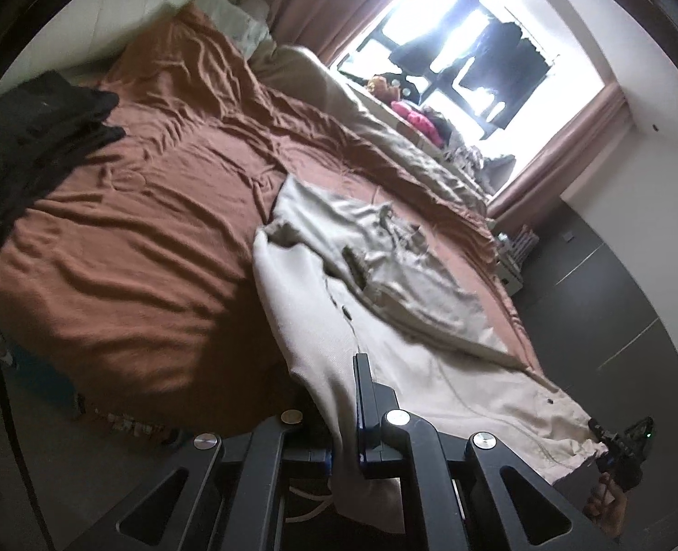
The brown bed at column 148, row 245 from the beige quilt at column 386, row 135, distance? 1.17 m
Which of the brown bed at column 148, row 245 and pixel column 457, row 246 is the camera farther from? Pixel column 457, row 246
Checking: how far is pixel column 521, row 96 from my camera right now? 1.57 m
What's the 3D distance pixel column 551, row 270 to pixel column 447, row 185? 1.18 m
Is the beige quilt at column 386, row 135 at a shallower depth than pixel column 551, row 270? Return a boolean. True
